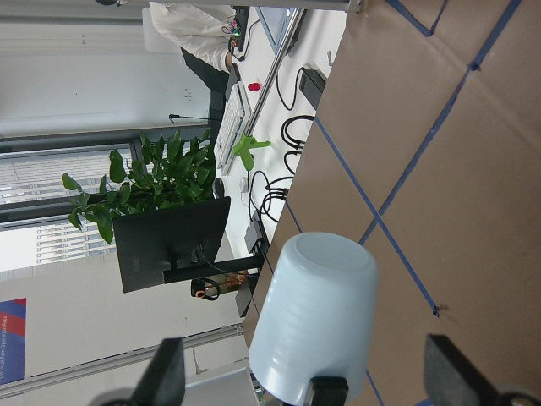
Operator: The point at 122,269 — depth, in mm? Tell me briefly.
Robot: The point at 122,269 is at a depth of 1196 mm.
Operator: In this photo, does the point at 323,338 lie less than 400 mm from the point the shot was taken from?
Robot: yep
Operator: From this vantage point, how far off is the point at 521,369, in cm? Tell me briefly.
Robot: The camera sees the point at 521,369 at a depth of 40.5 cm.
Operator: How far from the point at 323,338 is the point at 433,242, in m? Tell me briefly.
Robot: The point at 433,242 and the point at 323,338 sit about 0.339 m from each other.
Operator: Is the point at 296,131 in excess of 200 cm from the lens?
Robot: nope
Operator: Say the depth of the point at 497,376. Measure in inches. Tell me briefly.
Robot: From the lens, the point at 497,376 is about 17.1 in away.
